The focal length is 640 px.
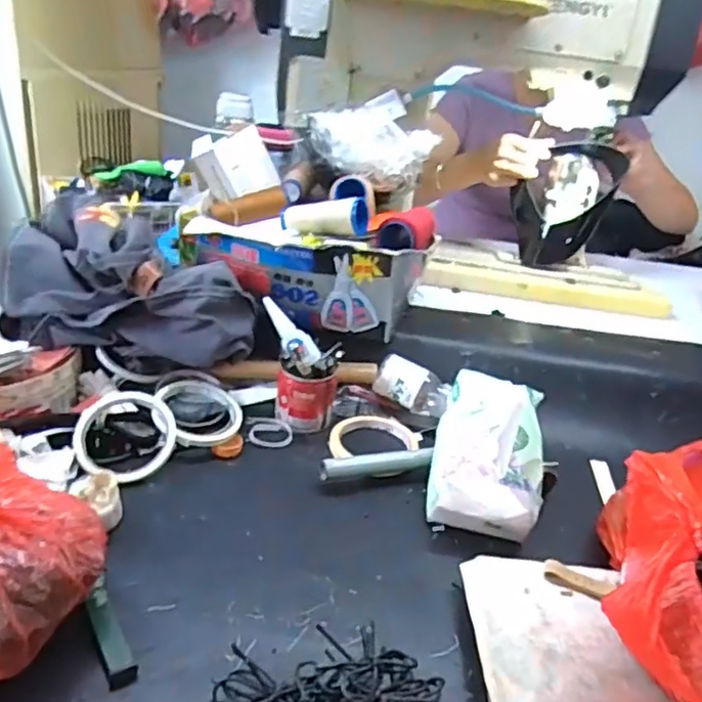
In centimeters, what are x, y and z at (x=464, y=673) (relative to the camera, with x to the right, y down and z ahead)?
(8.2, 23.4, 46.3)

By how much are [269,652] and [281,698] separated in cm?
4.9

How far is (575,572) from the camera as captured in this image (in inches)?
20.25

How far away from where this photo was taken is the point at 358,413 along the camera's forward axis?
2.429 ft

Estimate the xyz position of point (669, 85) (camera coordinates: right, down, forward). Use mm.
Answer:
(451, -376, 902)

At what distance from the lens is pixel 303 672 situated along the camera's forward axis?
430 millimetres

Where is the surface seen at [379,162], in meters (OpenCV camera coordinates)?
(0.037, -0.250, 0.842)

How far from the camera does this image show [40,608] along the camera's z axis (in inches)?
15.58

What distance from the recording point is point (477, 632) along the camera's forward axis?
46.3 cm

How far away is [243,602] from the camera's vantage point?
490mm

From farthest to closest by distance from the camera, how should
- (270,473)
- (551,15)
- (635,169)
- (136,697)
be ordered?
1. (635,169)
2. (551,15)
3. (270,473)
4. (136,697)

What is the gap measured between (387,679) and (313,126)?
661 millimetres

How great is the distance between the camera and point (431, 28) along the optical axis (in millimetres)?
881

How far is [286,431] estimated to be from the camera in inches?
27.36

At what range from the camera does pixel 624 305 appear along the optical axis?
94.2 centimetres

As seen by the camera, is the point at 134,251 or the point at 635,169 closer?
the point at 134,251

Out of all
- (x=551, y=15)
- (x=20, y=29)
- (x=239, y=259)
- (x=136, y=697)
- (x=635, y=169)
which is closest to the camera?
(x=136, y=697)

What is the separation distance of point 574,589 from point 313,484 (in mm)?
253

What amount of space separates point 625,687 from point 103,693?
13.65 inches

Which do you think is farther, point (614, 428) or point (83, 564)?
point (614, 428)

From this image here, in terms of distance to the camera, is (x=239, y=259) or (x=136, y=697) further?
(x=239, y=259)

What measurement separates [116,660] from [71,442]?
9.30 inches

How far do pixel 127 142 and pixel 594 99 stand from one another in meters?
1.589
